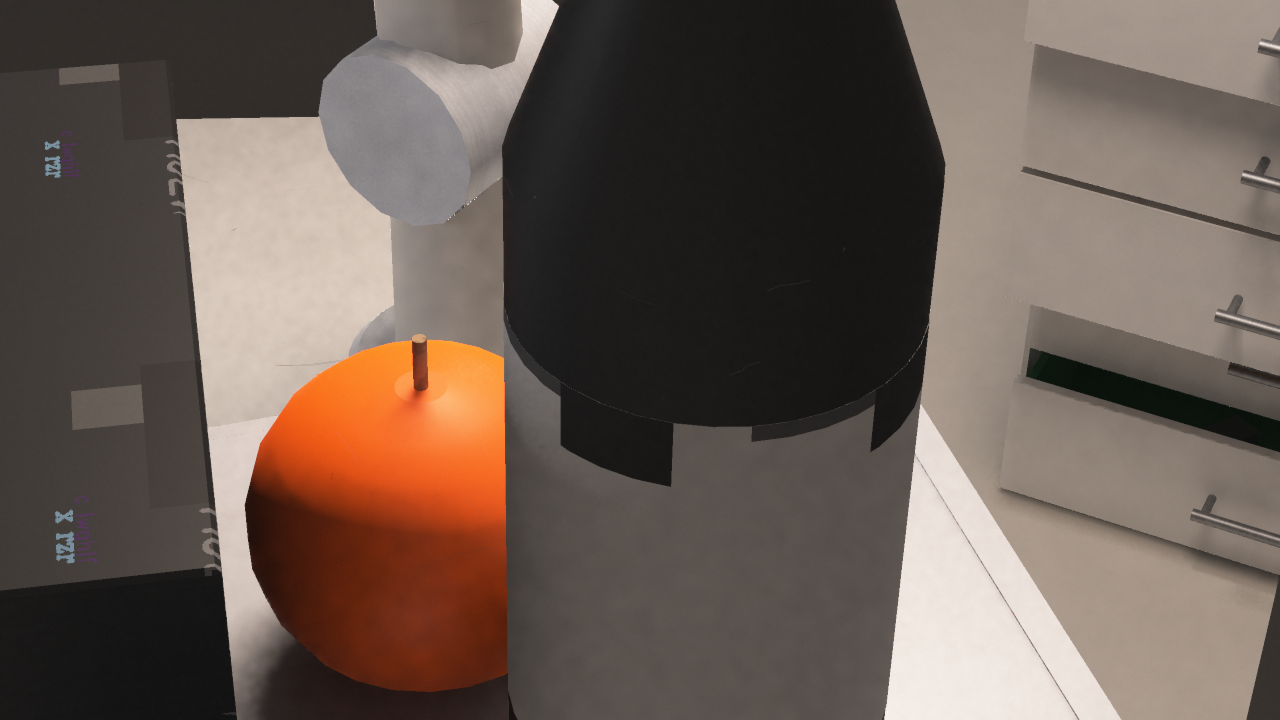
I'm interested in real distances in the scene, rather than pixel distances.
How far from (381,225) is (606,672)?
0.78 metres

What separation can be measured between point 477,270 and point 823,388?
0.62 metres

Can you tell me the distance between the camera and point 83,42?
3.866 feet

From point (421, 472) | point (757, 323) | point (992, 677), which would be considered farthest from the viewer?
point (992, 677)

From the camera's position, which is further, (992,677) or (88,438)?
(992,677)

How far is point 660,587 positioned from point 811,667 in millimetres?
29

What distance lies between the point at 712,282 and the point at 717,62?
0.03 m

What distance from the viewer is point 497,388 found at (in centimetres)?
44.7

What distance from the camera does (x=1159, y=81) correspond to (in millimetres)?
2059

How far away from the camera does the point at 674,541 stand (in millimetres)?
360

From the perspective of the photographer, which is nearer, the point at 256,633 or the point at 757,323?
the point at 757,323

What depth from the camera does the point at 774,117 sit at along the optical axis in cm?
32.7

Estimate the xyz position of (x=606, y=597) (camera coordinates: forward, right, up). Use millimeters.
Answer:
(371, -5, -33)

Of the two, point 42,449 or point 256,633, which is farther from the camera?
point 256,633

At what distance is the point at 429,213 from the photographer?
3.056ft

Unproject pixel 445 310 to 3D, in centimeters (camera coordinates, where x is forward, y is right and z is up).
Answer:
(97.5, -7.2, 1.8)

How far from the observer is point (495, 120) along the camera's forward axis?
0.92 meters

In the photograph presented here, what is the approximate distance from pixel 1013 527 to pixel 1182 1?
24.74 inches

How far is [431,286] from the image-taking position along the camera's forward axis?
96.9 centimetres

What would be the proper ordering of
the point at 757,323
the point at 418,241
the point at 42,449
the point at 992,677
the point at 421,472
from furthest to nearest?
the point at 418,241 → the point at 992,677 → the point at 421,472 → the point at 42,449 → the point at 757,323

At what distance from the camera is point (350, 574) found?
43.4cm

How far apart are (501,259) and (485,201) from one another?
0.03 m

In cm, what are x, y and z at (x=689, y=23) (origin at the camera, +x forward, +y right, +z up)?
(32.3, 0.6, 4.1)
